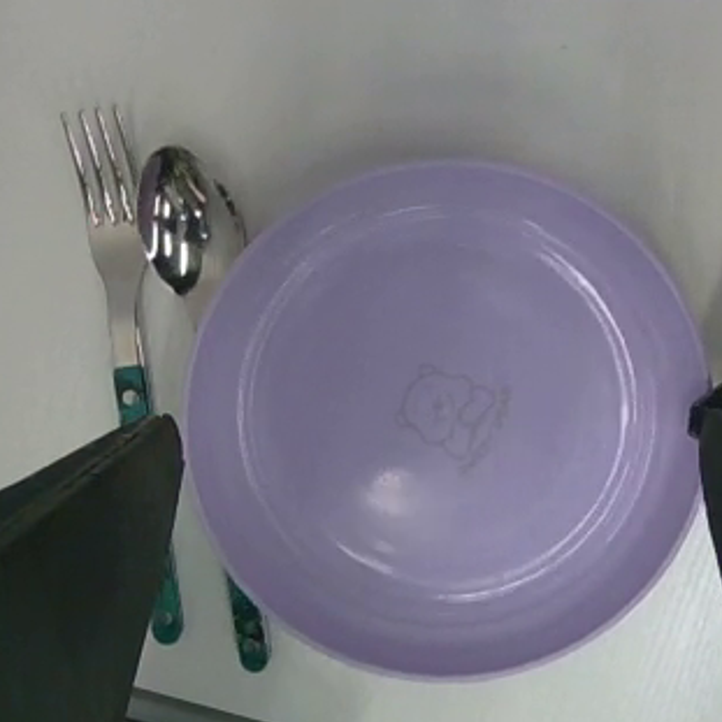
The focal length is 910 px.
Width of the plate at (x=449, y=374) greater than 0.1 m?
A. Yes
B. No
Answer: A.
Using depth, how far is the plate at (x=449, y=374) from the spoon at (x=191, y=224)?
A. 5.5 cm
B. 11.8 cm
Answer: B.
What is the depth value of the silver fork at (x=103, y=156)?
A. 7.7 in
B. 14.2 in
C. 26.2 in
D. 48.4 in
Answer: B.
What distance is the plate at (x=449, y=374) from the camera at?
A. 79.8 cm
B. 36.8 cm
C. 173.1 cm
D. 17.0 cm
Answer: B.
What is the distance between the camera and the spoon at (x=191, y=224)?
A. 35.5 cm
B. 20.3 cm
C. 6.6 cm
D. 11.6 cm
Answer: A.
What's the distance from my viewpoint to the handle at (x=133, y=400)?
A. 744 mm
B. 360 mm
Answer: B.
